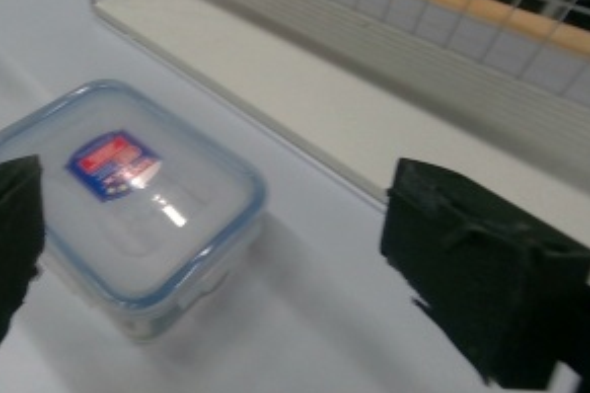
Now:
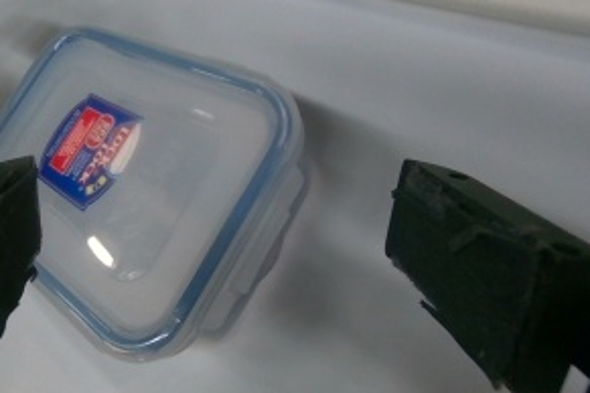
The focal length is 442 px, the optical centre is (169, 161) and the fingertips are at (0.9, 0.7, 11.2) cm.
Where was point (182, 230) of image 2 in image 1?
[177, 237]
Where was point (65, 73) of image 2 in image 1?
[100, 109]
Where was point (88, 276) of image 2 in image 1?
[97, 246]
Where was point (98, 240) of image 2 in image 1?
[110, 224]
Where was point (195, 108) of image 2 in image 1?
[200, 166]
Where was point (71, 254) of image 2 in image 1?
[86, 229]
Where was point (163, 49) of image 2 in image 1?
[184, 122]
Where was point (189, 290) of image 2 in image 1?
[175, 275]
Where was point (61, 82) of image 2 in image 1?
[96, 113]
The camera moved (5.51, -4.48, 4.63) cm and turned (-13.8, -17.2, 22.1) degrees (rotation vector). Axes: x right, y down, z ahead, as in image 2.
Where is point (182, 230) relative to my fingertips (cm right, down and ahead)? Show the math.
Same point in image 1: (177, 237)
Lens distortion: small
Corrected for the turn = (177, 237) rotated by (13.8, 17.2, -22.1) degrees = (320, 97)
Parallax in x = 320 − 182 = 138 px
Pixels from centre = 320 − 169 = 151 px
Depth = (focal length × move right − pixels from centre × move ahead) ÷ parallax = (442 × 5.51 − 151 × 4.63) ÷ 138 = (2435.42 − 699.13) ÷ 138 = 1736.29 ÷ 138 = 12.6 cm
Right of the camera = (x − centre x) × depth ÷ focal length = (182 − 169) × 12.6 ÷ 442 = 0.4 cm
Down from the camera = (y − centre y) × depth ÷ focal length = (230 − 161) × 12.6 ÷ 442 = 2.0 cm
Offset = (right, down, depth) − fingertips = (0.4, 2.0, 12.6) − (0.9, 0.7, 11.2) = (-0.5, 1.3, 1.4) cm
Between the fingers? maybe
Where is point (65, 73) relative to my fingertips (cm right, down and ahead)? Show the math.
Same point in image 1: (100, 109)
Lens distortion: small
Corrected for the turn = (100, 109) rotated by (13.8, 17.2, -22.1) degrees = (194, 4)
Parallax in x = 194 − 65 = 129 px
Pixels from centre = 194 − 169 = 25 px
Depth = (focal length × move right − pixels from centre × move ahead) ÷ parallax = (442 × 5.51 − 25 × 4.63) ÷ 129 = (2435.42 − 115.75) ÷ 129 = 2319.67 ÷ 129 = 18.0 cm
Right of the camera = (x − centre x) × depth ÷ focal length = (65 − 169) × 18.0 ÷ 442 = -4.2 cm
Down from the camera = (y − centre y) × depth ÷ focal length = (73 − 161) × 18.0 ÷ 442 = -3.6 cm
Offset = (right, down, depth) − fingertips = (-4.2, -3.6, 18.0) − (0.9, 0.7, 11.2) = (-5.1, -4.3, 6.8) cm
Between the fingers? no
